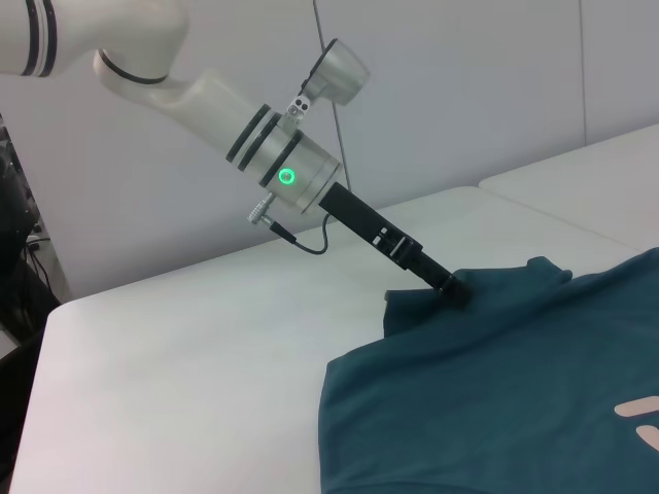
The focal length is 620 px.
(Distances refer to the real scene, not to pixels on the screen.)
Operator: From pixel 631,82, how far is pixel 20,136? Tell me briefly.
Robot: 0.855 metres
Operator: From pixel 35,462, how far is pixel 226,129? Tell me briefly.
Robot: 0.296 metres
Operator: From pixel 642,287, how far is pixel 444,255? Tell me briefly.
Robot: 0.208 metres
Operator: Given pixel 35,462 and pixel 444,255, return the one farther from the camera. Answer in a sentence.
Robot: Pixel 444,255 is deeper.
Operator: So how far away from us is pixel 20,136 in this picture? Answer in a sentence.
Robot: Pixel 20,136 sits about 0.736 metres away.
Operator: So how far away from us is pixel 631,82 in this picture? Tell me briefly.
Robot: Around 0.956 metres.
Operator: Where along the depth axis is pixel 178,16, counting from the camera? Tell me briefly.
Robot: 0.470 metres.
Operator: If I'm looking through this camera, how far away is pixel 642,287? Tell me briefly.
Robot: 0.543 metres, roughly.
